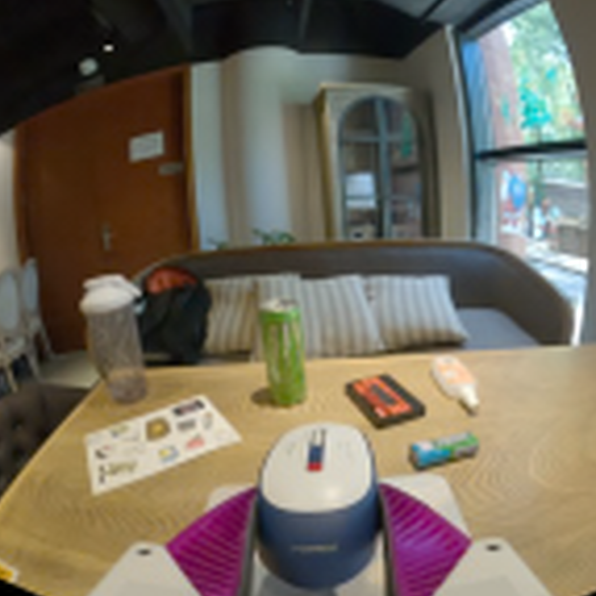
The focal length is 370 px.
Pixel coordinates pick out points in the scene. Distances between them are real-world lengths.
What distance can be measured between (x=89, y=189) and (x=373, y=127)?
99.50 inches

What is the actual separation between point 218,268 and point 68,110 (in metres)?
2.817

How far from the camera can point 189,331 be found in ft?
4.365

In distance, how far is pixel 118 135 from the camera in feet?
9.302

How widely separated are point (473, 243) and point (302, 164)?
177.0cm

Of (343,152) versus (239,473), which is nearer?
(239,473)

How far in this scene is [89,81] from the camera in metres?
2.533

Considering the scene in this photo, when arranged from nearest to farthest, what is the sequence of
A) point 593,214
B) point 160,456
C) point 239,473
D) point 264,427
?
point 239,473 < point 160,456 < point 264,427 < point 593,214

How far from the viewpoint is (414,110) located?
2.504 m

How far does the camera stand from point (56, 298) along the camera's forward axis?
3047mm

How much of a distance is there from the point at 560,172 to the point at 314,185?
193.6cm

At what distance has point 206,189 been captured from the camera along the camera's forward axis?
115.87 inches

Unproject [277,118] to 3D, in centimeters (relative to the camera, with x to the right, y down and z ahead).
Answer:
(-18.4, -151.0, 278.7)

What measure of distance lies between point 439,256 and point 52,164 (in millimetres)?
3508

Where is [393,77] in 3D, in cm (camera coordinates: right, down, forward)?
(84.3, -209.3, 284.1)

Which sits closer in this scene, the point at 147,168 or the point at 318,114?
the point at 318,114

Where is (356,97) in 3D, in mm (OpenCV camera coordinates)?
(417, -1539, 2445)

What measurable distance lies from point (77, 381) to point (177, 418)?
8.196ft

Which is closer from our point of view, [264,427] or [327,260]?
[264,427]

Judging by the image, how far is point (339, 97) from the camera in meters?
2.447

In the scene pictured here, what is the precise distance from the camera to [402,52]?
107.01 inches

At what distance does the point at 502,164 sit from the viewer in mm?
2016

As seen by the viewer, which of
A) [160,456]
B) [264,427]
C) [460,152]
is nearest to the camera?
[160,456]
